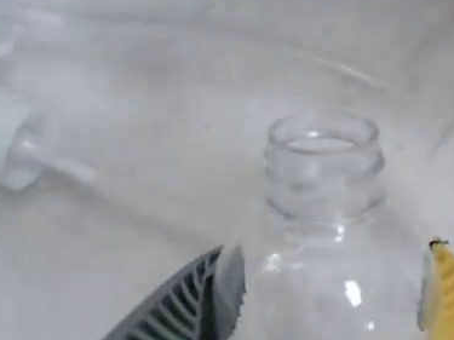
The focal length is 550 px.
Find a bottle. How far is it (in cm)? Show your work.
Position in the image: (320, 282)
Opposite edges: (214, 289), (421, 289)
Size in pixels = 421 − 214 = 207 px
Physical size ≈ 4.9 cm
Depth = focal length × physical size / size in pixels = 550 × 4.9 / 207 = 13.0 cm
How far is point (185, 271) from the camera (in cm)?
13.7
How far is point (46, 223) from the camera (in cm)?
15.3
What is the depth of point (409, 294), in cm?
12.8
